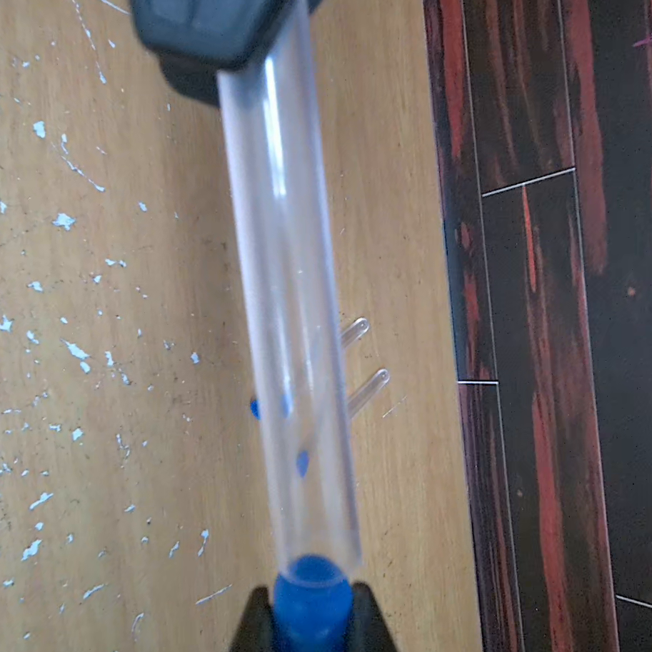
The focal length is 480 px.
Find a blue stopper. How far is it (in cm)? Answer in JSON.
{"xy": [313, 595], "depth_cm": 8.1}
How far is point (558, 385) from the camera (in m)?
0.563
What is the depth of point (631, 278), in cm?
50.4
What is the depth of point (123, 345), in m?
0.312
